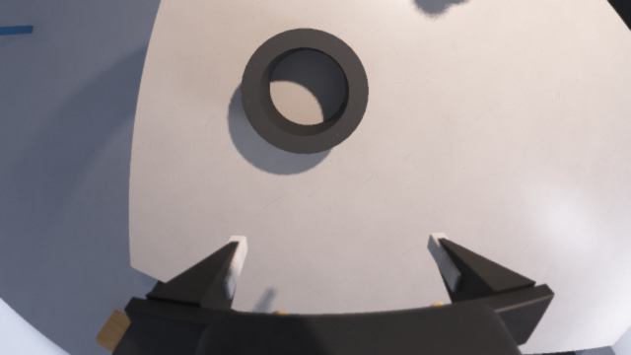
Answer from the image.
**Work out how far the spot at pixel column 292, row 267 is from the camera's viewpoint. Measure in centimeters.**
It's 36.2cm away.

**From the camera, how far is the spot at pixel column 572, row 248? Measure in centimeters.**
The depth is 34.3cm.

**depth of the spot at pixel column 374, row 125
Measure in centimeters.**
It's 28.7cm away.

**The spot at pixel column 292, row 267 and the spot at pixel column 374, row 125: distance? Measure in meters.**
It's about 0.207m.

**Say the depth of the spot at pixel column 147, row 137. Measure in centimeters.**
About 30.1cm from the camera.

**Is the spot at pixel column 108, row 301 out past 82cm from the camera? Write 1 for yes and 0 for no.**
1

